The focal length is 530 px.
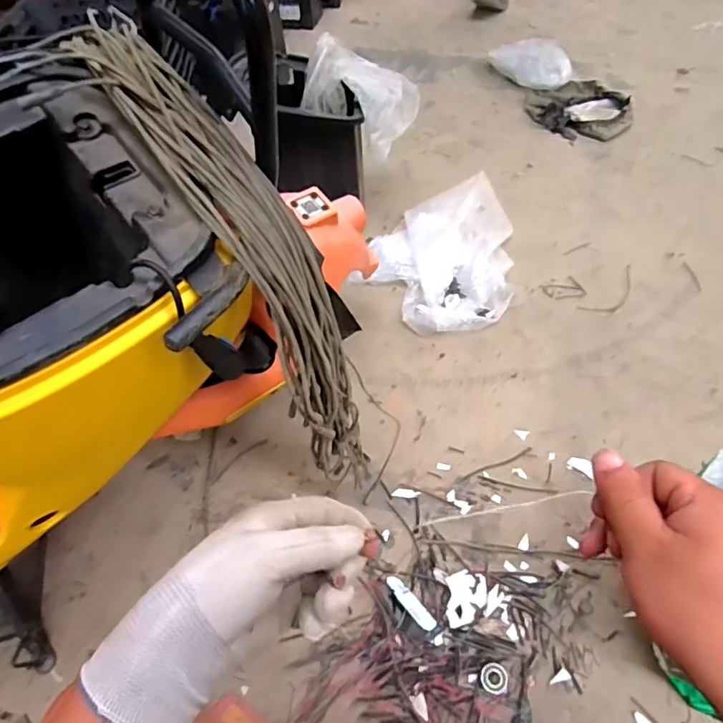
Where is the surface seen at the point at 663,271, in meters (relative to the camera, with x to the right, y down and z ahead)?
(0.657, -0.195, 1.160)

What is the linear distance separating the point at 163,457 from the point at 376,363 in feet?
1.409

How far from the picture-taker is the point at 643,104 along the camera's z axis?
1583mm

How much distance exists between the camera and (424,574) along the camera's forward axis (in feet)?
2.624

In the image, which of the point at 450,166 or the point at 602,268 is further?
the point at 450,166

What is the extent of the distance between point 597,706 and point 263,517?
2.047 ft

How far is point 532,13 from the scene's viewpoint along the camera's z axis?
6.767ft

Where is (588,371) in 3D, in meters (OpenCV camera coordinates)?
(0.429, 0.018, 1.009)

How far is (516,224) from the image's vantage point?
128.5 cm

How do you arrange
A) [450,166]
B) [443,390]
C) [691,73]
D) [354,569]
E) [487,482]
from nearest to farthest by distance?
1. [354,569]
2. [487,482]
3. [443,390]
4. [450,166]
5. [691,73]

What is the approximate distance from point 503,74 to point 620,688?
1.721 metres

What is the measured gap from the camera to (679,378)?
3.313 ft

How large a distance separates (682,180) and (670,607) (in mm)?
1428

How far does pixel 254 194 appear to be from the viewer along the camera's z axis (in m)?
0.449

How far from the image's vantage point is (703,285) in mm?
1123

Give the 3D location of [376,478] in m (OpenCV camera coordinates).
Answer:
(0.024, 0.194, 0.885)

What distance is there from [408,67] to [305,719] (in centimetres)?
182.9

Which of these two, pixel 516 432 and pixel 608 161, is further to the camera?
pixel 608 161

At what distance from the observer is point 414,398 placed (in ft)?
3.286

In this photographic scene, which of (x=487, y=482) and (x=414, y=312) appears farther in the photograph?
(x=414, y=312)

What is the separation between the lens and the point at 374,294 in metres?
1.157

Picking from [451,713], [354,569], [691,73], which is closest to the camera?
[354,569]

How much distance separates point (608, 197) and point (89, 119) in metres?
1.223
